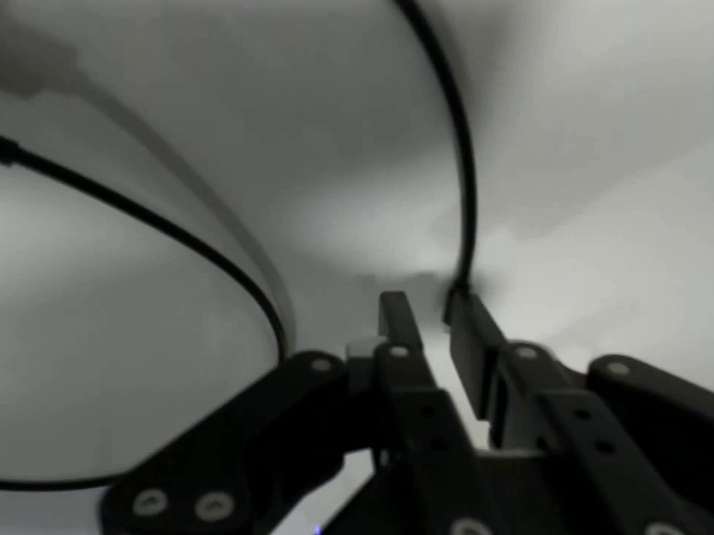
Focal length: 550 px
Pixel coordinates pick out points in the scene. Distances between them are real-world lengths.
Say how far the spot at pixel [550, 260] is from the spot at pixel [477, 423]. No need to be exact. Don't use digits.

Thirteen centimetres.

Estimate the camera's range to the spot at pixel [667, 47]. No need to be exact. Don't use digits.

Sixteen centimetres.

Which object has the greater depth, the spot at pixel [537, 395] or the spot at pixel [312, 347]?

The spot at pixel [312, 347].

